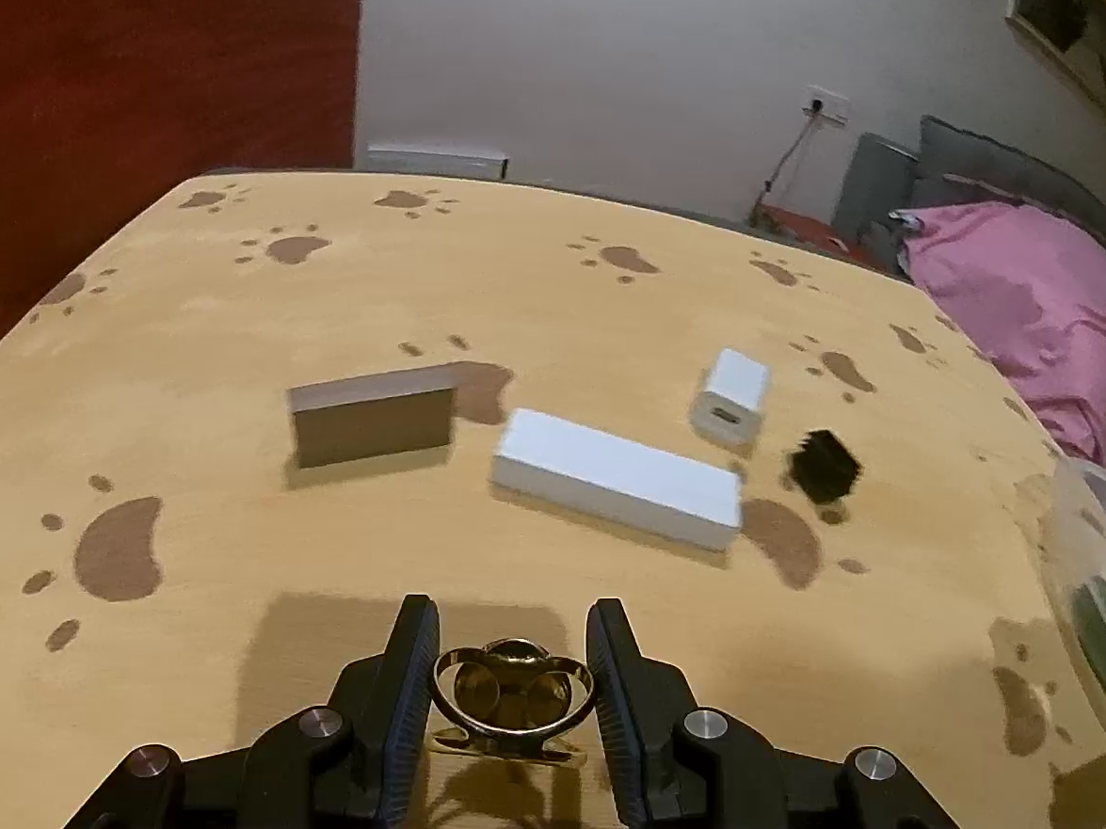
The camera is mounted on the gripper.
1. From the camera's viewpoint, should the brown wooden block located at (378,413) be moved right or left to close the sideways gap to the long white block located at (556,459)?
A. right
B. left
A
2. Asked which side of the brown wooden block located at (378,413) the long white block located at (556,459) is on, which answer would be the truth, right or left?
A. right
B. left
A
